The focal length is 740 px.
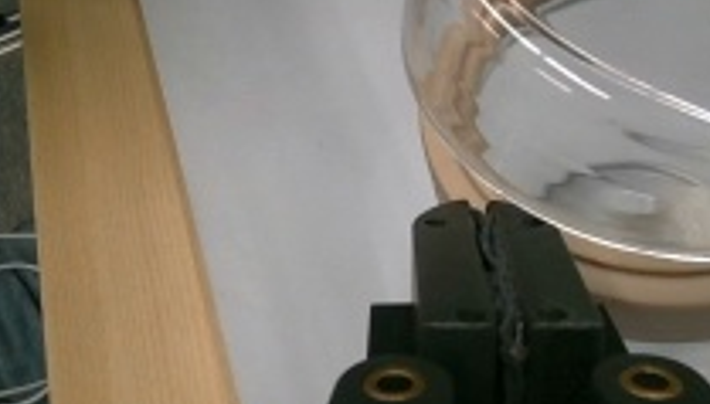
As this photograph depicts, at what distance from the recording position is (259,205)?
240mm

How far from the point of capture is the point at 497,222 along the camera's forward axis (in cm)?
9.9

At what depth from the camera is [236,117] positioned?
0.850 ft

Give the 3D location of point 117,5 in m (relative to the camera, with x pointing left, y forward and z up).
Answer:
(0.097, 0.314, 0.081)

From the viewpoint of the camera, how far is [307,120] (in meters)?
0.252

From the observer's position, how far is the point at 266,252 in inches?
9.10

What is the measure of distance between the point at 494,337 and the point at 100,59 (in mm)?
265

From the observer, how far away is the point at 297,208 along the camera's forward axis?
23.6 centimetres

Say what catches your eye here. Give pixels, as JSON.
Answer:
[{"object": "glass lid", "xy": [691, 59]}]

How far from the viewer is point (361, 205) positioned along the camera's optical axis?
231 mm

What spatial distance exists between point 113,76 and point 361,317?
152 mm

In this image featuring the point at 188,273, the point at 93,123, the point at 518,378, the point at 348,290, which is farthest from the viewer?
the point at 93,123

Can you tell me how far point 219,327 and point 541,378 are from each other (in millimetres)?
162

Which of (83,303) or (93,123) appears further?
(93,123)

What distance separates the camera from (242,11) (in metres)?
0.283

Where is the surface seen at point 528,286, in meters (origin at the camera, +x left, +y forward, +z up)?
(-0.020, 0.081, -0.010)

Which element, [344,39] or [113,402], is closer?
[113,402]

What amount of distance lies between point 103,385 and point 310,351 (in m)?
0.073
